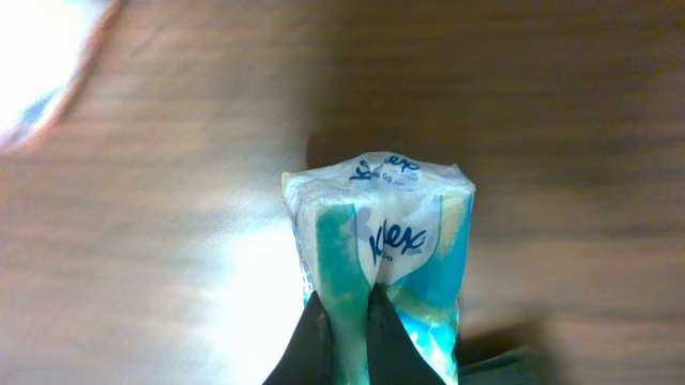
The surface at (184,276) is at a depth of 12cm.
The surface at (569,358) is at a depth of 12cm.
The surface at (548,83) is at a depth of 10cm.
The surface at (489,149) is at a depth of 10cm.
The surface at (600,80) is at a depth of 9cm.
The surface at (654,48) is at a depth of 9cm.
